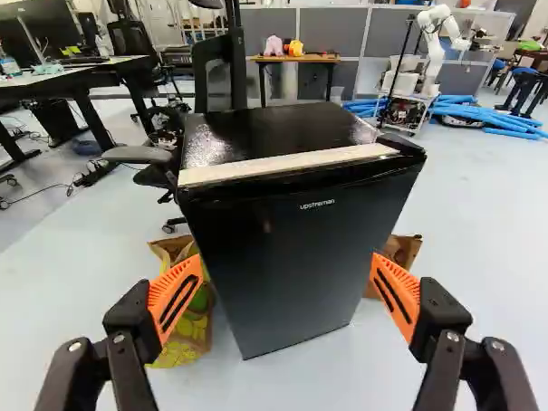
Depth ordering question: the spot at (226, 409) in front of the black fridge at (298, 259) relative to the camera? Answer: No.
Does the spot at (71, 394) sit beyond the 0.2m mark from the camera? Answer: No.
